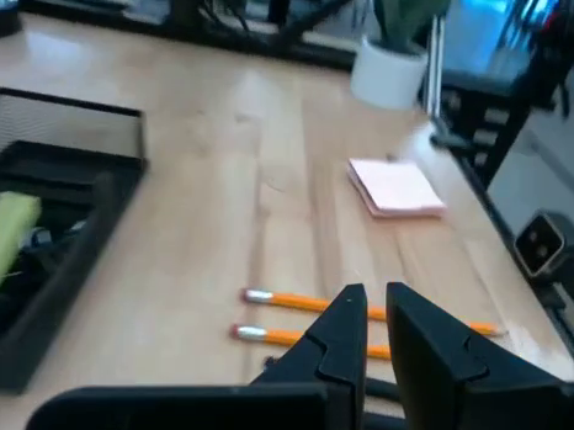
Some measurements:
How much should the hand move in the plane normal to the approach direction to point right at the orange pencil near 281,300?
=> Left by 4.8 cm; down by 8.5 cm
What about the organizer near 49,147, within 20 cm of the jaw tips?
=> No
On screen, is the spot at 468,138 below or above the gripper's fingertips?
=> Above
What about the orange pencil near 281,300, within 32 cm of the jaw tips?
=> Yes
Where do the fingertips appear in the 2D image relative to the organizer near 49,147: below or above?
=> Below
